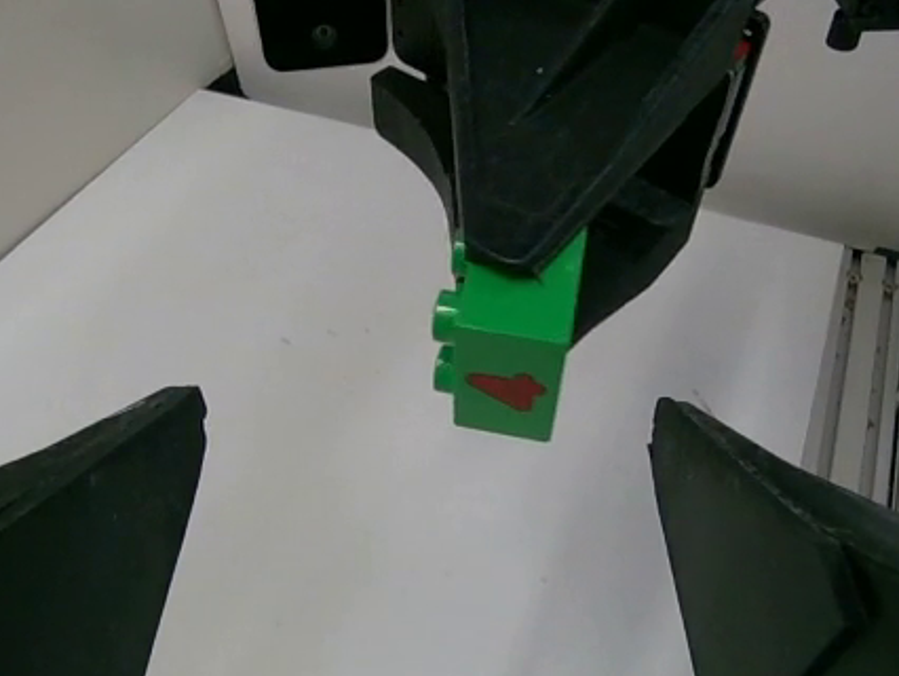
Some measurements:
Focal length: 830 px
Operator: Is the green lego on the left or right of the gripper as seen in the photo?
Robot: Looks like right.
Operator: Find the depth of the green lego.
Robot: 13.4 centimeters from the camera.
